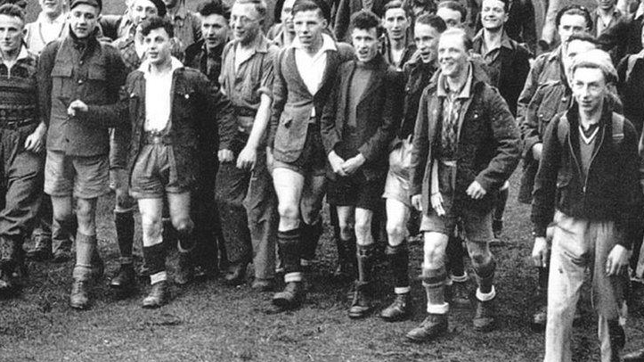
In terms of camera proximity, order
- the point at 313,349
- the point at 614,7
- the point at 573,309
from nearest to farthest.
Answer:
1. the point at 573,309
2. the point at 313,349
3. the point at 614,7

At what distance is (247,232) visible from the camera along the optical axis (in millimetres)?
8397

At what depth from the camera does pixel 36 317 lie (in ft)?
25.1

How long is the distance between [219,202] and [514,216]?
3352 millimetres

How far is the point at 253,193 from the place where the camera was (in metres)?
8.16

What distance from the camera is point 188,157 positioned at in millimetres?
7919

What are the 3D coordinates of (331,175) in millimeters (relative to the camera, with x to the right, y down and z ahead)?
(72, -43, 7739)

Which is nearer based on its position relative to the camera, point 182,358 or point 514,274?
point 182,358

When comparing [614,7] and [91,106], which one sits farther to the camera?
[614,7]

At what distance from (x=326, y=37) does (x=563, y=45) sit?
5.71 ft

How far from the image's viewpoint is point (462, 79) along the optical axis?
273 inches

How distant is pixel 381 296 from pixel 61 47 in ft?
10.1

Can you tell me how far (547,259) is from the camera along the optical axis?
672cm

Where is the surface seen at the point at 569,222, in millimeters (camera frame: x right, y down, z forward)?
(1428, 239, 6094)

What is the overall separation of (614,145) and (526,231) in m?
3.84

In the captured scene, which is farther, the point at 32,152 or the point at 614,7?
the point at 614,7

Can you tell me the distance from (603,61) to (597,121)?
34cm

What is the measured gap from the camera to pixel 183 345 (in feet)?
23.3

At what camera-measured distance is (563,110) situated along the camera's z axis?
293 inches

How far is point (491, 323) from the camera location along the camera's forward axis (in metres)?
7.39

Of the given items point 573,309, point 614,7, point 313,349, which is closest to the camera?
point 573,309

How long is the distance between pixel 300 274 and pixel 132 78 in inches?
76.7

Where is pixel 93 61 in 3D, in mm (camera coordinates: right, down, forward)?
(-1723, -905, 7876)
